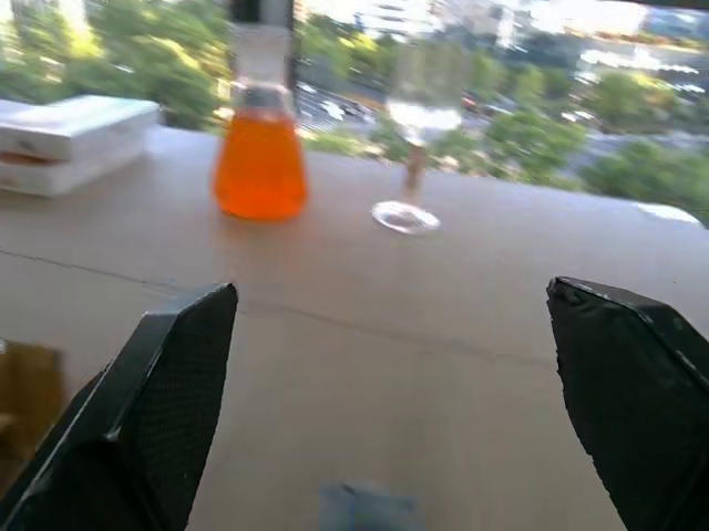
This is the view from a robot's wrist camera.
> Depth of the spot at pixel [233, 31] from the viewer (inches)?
Approx. 14 inches.
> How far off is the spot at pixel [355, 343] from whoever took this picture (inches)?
Approx. 11 inches.
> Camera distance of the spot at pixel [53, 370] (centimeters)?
Approx. 19 centimeters.
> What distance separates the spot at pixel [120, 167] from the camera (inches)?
Approx. 20 inches.
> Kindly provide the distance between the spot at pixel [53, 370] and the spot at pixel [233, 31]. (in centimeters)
Approx. 29 centimeters.
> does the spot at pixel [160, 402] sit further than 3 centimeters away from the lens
Yes.
